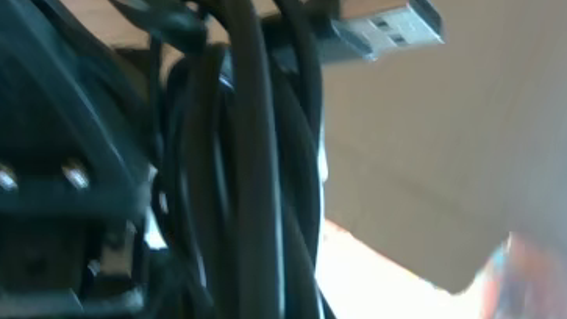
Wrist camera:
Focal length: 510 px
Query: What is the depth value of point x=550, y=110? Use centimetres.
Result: 76.3 cm.
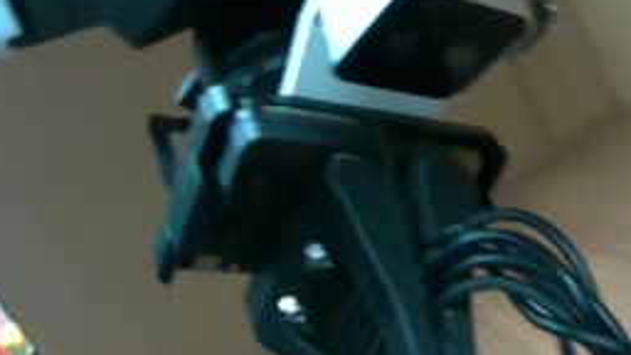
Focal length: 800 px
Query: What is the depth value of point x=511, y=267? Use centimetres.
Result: 19.9 cm.
